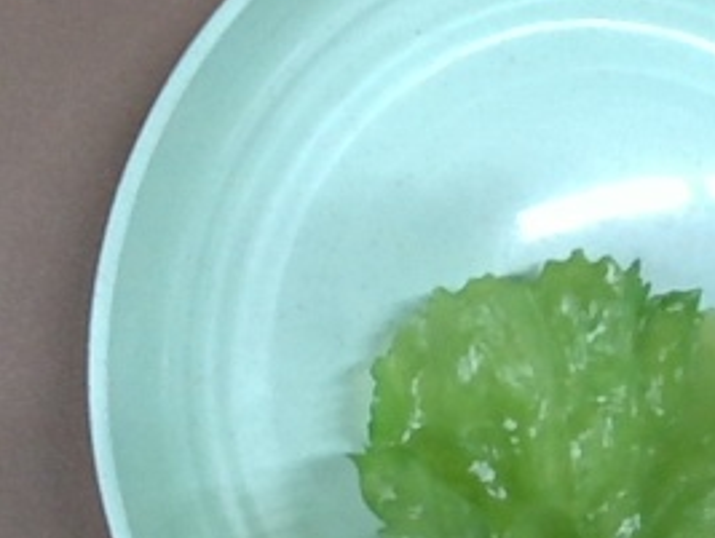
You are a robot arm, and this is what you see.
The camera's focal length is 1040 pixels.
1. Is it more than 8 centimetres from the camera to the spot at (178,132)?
Yes.
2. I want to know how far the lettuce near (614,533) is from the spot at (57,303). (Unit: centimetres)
11.0 centimetres.
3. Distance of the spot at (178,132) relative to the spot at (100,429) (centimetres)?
5.0 centimetres.
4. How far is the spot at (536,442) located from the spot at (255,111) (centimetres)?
7.6 centimetres.
